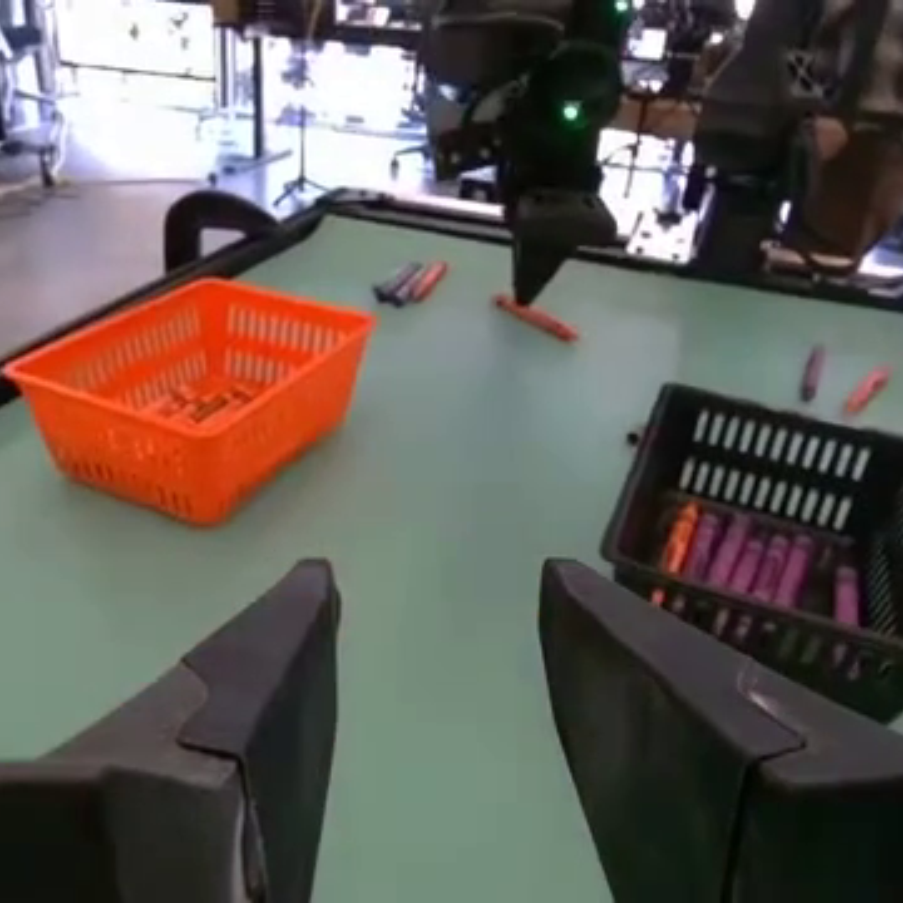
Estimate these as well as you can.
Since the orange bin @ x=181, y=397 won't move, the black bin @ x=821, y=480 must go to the left in the image to meet it.
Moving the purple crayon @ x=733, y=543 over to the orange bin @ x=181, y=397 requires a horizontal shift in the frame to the left.
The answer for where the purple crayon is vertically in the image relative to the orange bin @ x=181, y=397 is down.
